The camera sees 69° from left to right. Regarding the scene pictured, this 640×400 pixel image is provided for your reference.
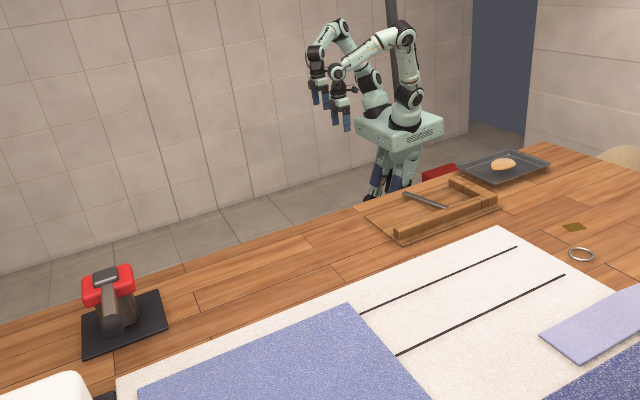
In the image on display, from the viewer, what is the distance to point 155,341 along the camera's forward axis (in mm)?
1322

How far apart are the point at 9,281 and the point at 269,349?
2671 mm

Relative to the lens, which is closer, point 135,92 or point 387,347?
point 387,347

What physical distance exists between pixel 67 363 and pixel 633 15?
10.687ft

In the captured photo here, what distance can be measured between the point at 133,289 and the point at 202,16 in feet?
7.53

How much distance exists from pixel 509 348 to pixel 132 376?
960mm

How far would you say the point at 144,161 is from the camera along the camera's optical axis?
127.93 inches

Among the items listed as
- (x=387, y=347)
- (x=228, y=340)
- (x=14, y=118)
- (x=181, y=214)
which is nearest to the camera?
(x=387, y=347)

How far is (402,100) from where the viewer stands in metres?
2.07

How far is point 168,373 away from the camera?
1.19m

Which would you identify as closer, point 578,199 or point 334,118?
point 578,199

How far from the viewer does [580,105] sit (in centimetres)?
315.0

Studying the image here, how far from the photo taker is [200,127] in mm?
3331

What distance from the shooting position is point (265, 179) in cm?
371.6

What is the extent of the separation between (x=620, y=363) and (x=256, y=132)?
288.4cm

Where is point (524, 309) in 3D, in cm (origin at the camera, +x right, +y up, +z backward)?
(55.4, -29.7, -125.2)

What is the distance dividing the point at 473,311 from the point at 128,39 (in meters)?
2.67

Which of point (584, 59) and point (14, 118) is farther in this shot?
point (584, 59)

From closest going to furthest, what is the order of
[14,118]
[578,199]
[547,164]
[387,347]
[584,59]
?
[387,347], [578,199], [547,164], [14,118], [584,59]

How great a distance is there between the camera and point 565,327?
116.6 centimetres

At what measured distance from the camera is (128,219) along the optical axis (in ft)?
11.01

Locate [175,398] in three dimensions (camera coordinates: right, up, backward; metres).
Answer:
(-0.345, -0.474, -1.102)

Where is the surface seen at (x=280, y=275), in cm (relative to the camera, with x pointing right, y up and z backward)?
(-13.1, -25.1, -153.5)
